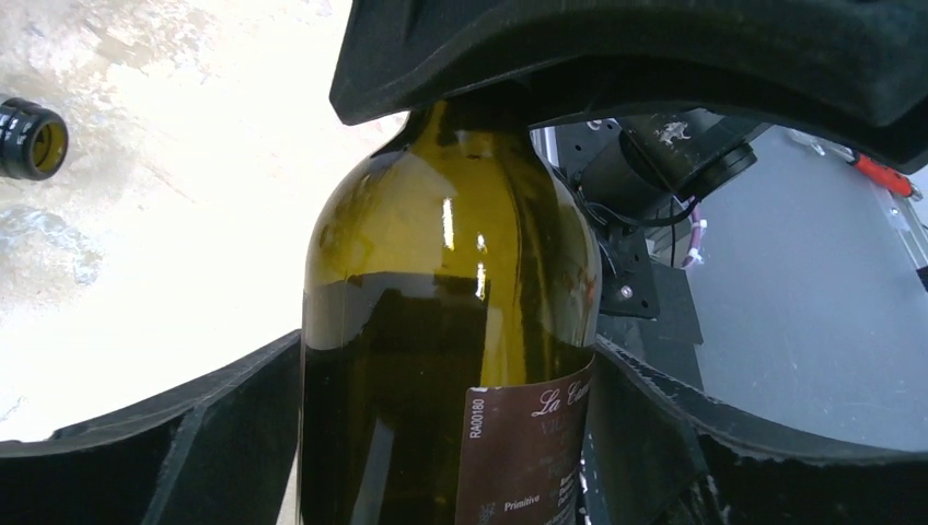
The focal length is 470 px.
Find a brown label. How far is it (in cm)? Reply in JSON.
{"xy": [523, 420], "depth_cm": 9.1}
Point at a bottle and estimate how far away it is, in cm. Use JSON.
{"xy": [455, 279], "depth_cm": 8.8}
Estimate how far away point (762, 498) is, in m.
0.056
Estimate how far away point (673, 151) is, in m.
0.282
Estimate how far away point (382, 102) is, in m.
0.105
